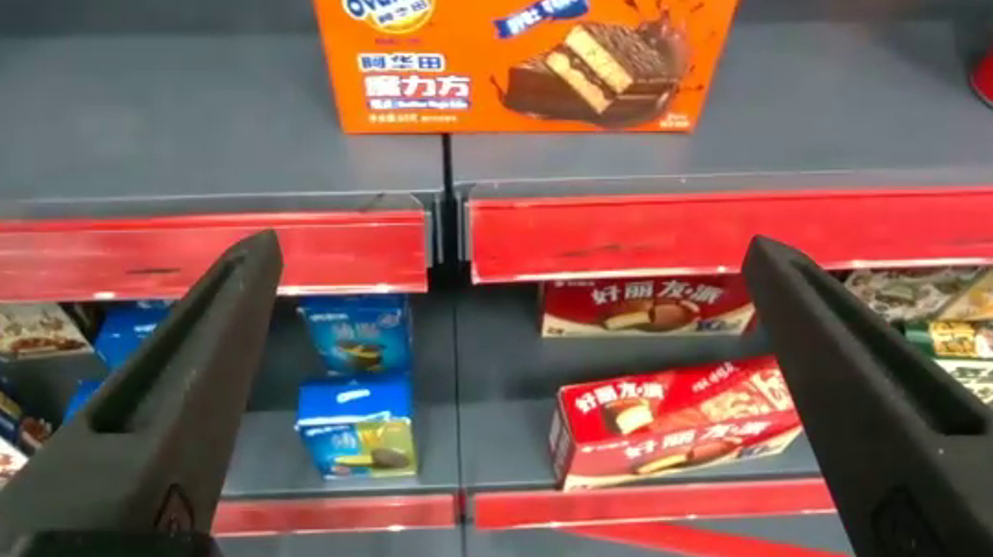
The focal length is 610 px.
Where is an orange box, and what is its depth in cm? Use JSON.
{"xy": [495, 34], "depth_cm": 26.5}
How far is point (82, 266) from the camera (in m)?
0.282
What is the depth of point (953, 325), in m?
0.544
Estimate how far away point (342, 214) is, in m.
0.278
